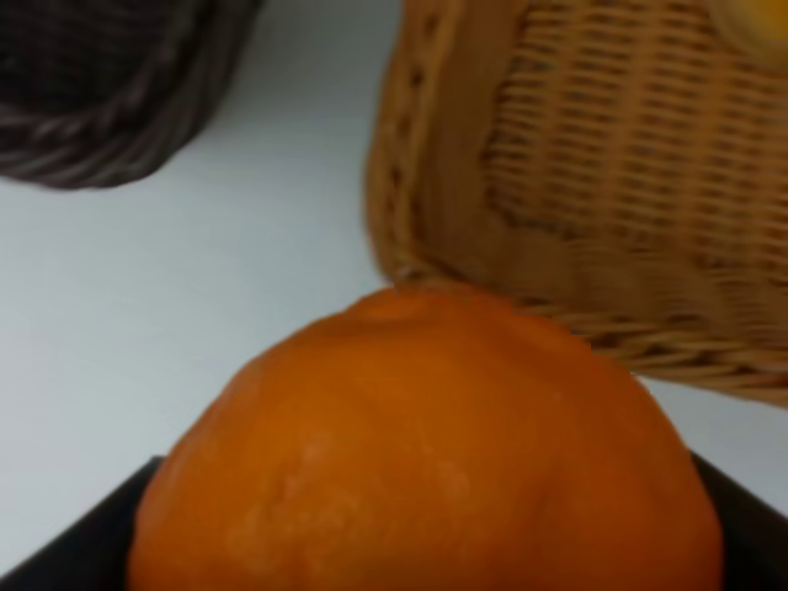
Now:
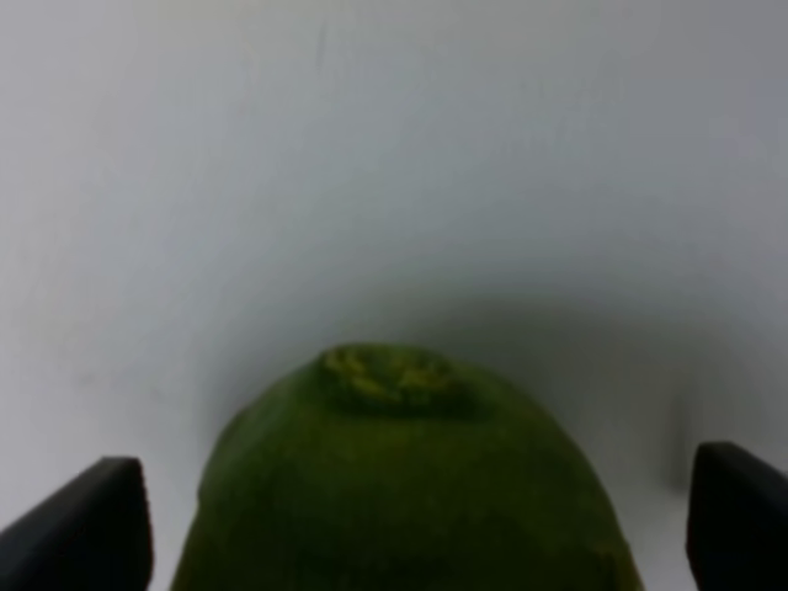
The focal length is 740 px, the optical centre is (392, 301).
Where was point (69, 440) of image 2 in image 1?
out of view
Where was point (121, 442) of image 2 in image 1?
out of view
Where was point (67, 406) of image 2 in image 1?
out of view
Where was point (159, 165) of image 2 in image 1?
out of view
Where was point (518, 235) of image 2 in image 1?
out of view
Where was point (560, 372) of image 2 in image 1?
out of view
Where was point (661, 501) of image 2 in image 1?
out of view
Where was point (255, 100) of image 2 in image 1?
out of view
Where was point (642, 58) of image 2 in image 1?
out of view
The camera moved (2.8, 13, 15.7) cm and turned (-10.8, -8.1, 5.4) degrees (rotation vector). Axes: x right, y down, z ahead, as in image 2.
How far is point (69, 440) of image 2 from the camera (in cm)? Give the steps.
Match in image 1: out of view, so can't triangulate
Estimated depth: about 14.6 cm
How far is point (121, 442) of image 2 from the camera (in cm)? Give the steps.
Match in image 1: out of view, so can't triangulate
Estimated depth: about 14.5 cm
